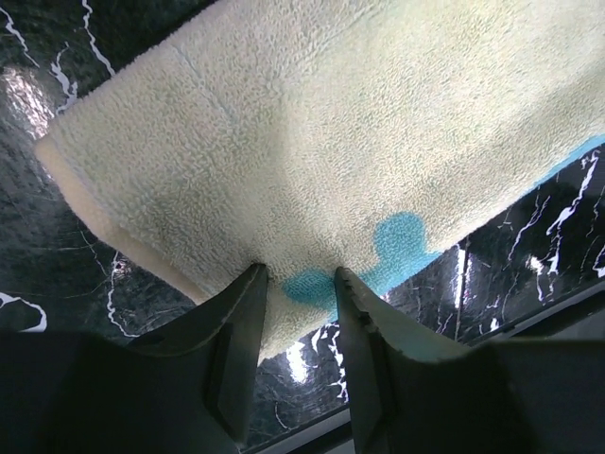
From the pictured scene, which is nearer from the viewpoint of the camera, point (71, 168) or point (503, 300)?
point (71, 168)

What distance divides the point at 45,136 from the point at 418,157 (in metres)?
0.122

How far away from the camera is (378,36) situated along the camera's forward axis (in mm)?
118

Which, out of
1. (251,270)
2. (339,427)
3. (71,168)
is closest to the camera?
(71,168)

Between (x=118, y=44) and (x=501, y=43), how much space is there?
0.421 ft

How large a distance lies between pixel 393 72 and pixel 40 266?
0.446ft

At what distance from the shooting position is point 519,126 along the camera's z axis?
0.145m

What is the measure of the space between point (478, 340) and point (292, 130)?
0.693 ft

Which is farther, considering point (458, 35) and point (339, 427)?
point (339, 427)

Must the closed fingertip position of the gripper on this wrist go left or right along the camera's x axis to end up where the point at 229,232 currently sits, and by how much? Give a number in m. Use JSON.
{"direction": "left", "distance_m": 0.024}

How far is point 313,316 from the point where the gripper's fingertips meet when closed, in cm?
1.7

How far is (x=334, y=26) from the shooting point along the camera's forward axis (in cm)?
11.2

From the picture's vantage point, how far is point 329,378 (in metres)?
0.210

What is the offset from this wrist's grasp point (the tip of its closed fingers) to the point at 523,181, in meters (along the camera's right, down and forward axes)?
(0.092, -0.039, 0.000)

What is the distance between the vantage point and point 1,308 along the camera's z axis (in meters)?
0.124

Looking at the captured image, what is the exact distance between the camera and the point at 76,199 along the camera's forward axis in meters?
0.111

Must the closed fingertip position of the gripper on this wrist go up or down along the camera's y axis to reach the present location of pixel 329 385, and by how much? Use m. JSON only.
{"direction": "down", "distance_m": 0.070}

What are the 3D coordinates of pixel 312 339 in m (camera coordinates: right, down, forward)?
(0.004, 0.056, 0.189)

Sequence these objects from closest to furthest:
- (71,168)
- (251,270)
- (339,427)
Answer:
(71,168)
(251,270)
(339,427)

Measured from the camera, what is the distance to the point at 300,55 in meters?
0.113

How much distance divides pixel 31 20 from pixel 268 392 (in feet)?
0.590

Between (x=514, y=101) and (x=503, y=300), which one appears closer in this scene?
(x=514, y=101)

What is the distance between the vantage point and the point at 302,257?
0.141 metres

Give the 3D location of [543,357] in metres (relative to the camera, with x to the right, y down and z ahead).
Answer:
(0.022, 0.012, 0.034)

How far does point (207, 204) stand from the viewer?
12.3cm

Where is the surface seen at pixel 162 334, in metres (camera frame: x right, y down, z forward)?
(-0.031, 0.022, 0.079)

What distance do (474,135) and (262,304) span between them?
0.344 ft
